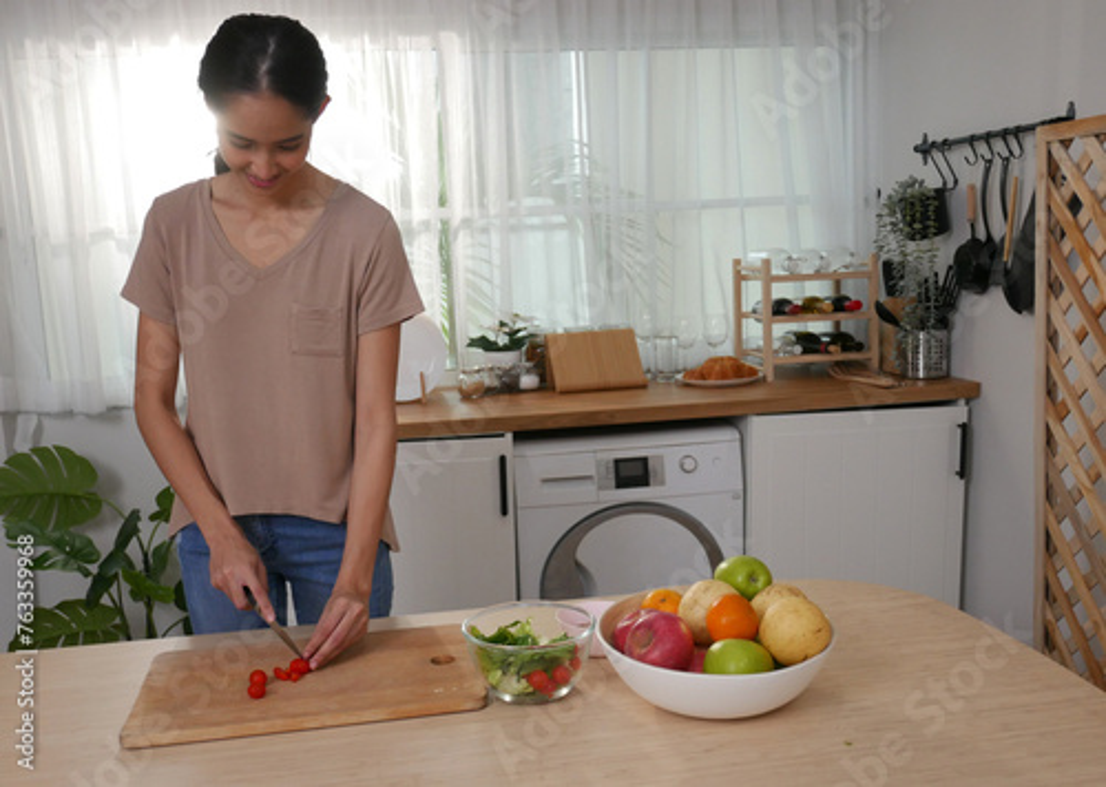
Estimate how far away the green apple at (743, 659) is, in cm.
115.8
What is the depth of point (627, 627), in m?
1.250
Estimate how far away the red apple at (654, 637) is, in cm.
118.8
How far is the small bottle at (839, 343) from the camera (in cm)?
332.8
